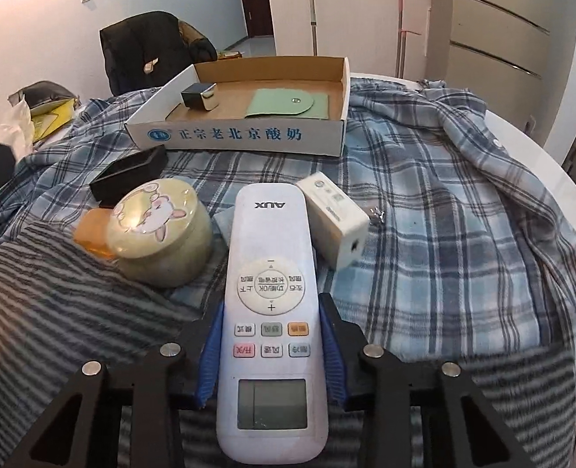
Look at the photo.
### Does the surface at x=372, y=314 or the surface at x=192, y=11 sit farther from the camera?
The surface at x=192, y=11 is farther.

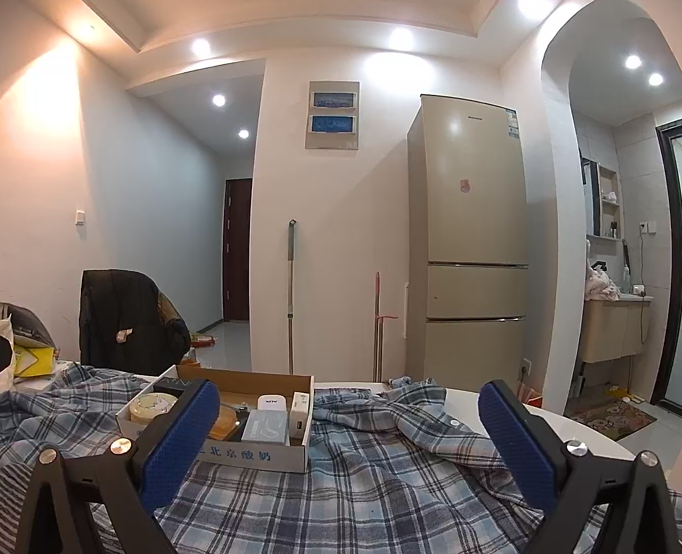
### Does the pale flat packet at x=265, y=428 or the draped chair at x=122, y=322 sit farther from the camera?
The draped chair is farther.

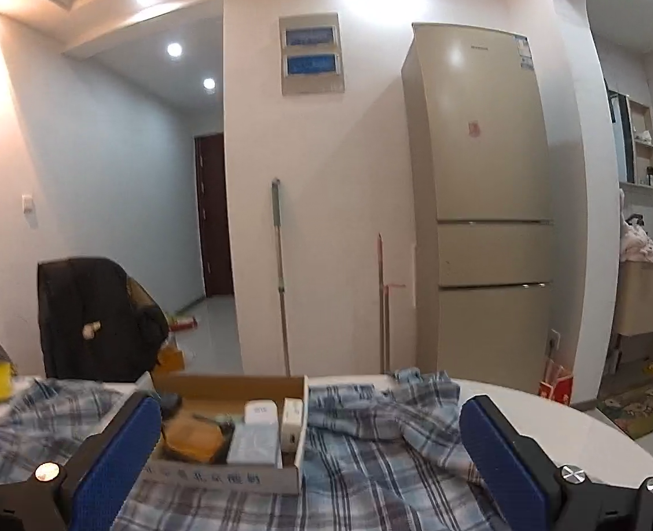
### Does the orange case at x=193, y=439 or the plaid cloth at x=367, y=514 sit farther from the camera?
The orange case is farther.

